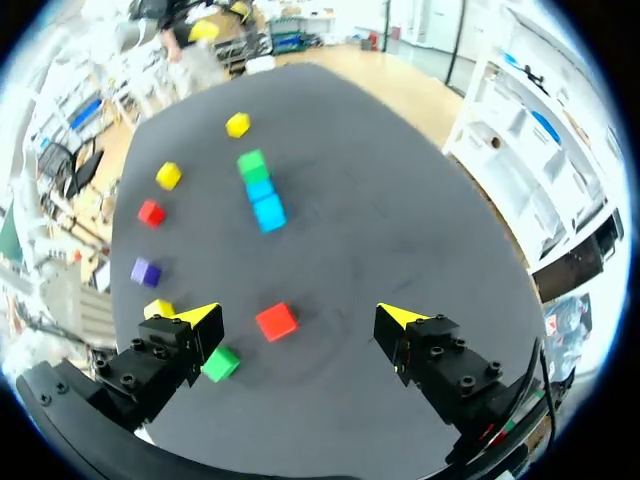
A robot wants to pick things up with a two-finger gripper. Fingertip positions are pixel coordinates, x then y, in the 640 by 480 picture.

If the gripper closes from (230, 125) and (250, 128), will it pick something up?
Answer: Yes

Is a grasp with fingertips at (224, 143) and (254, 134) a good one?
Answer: No

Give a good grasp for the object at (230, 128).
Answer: [[224, 132], [253, 124]]

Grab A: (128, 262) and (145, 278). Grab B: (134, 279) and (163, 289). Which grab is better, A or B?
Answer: B

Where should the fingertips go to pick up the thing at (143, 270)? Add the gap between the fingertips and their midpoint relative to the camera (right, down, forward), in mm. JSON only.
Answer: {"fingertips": [[140, 297], [154, 251]], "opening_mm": 74, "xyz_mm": [-235, 61, 242]}

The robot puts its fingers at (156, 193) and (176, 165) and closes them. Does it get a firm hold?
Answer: Yes

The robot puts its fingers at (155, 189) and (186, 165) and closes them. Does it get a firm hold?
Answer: Yes

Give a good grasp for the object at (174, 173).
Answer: [[159, 189], [183, 167]]

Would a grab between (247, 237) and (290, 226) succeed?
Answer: No

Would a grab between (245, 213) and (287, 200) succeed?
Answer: Yes

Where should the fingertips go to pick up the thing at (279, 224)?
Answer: [[243, 188], [274, 178]]

